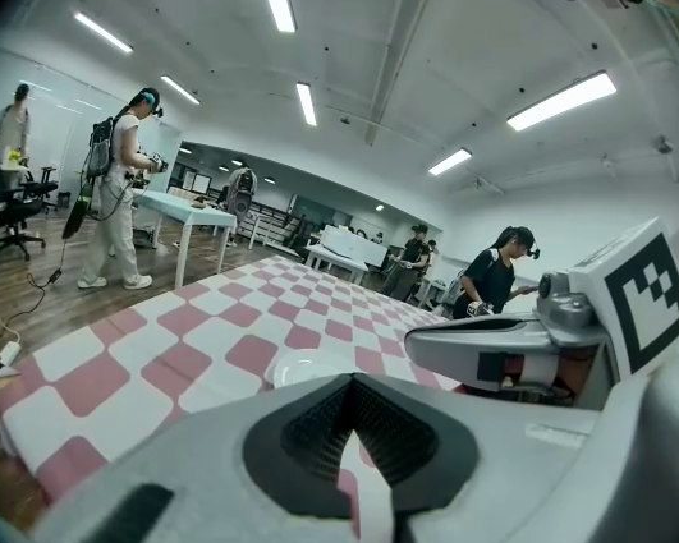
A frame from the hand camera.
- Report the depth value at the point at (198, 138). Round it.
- It's roughly 384 cm from the lens.
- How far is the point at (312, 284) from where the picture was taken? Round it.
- Roughly 72 cm from the viewpoint.
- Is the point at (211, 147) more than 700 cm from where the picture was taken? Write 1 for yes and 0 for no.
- 0
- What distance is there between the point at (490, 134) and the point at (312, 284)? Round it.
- Straight line: 357 cm.
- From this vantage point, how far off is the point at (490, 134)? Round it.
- Estimated at 218 cm.
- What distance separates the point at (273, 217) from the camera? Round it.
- The point at (273, 217) sits about 470 cm away.
